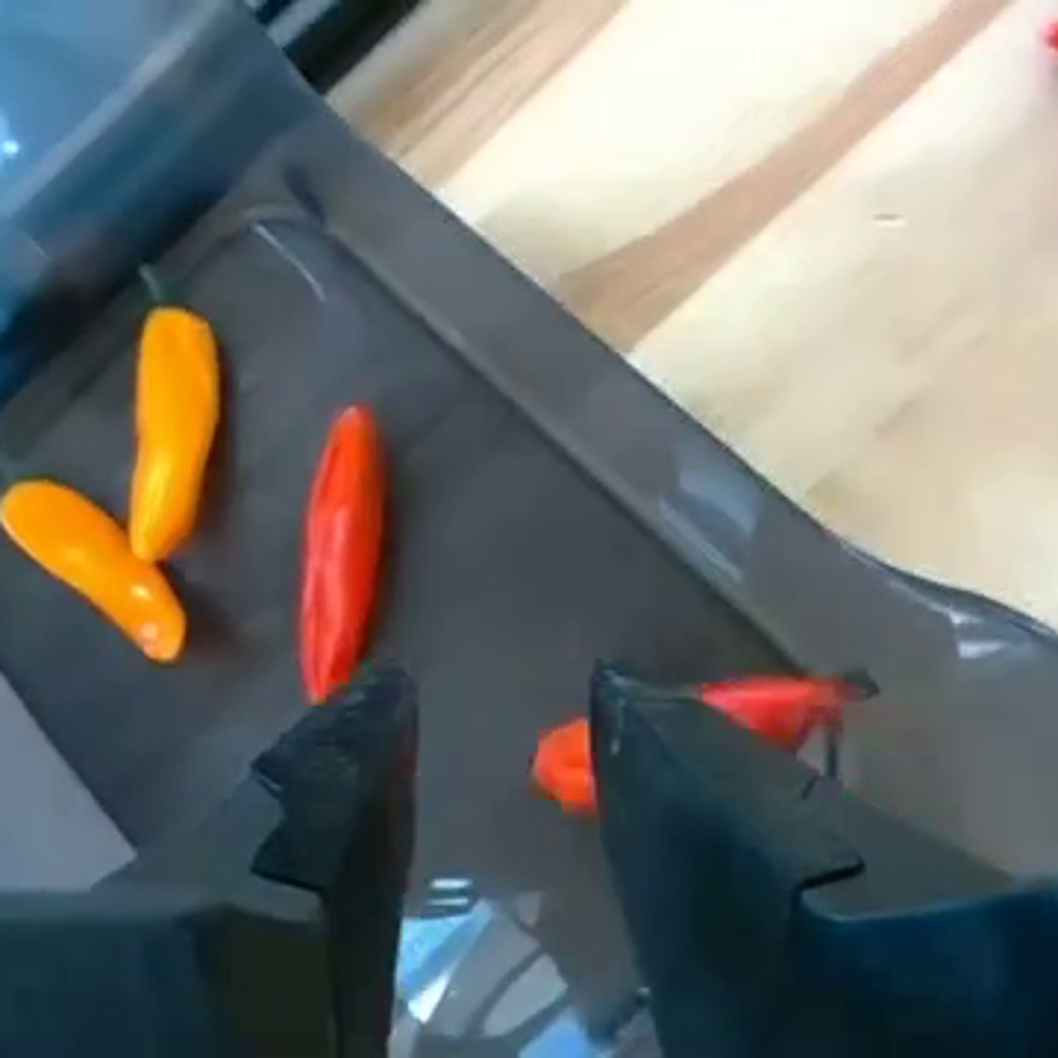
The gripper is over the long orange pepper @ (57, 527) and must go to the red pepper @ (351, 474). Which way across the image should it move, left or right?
right
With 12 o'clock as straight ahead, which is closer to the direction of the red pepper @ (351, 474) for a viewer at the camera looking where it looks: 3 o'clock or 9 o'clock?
9 o'clock
